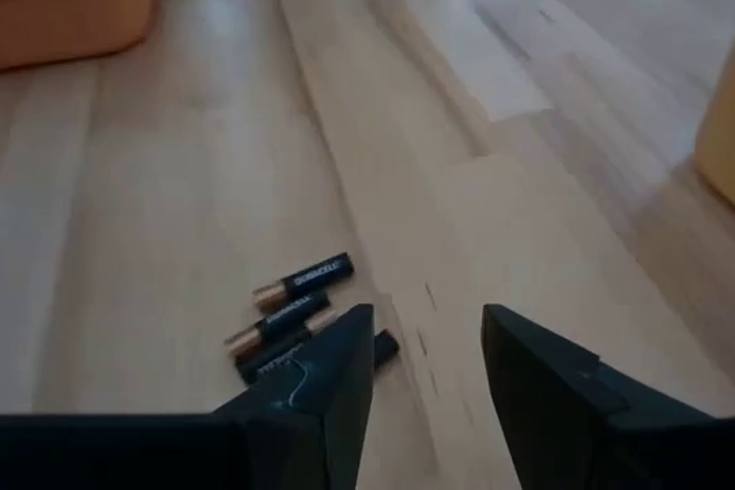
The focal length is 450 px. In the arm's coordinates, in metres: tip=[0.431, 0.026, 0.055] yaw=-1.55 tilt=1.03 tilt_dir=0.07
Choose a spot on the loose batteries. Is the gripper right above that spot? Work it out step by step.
Loose batteries: pixel (294, 316)
Where the gripper would land: (425, 409)
Offset right in the image ≈ -0.049 m
Offset up in the image ≈ 0.033 m
Image right, in the arm's axes = (cos(yaw), sin(yaw)) = (cos(-1.55), sin(-1.55)) = (0.021, -1.000)
Image up, in the arm's axes = (-sin(yaw), cos(yaw)) = (1.000, 0.021)
Move = offset right * image right + offset up * image up = -0.049 * (0.021, -1.000) + 0.033 * (1.000, 0.021) = (0.032, 0.050) m
Goal = tip + move = (0.431, 0.026) + (0.032, 0.050) = (0.463, 0.076) m
Length of the move = sqrt(0.032^2 + 0.050^2) = 0.059 m
Lined up (within 0.02 m)? 0.059 >= 0.02, so no
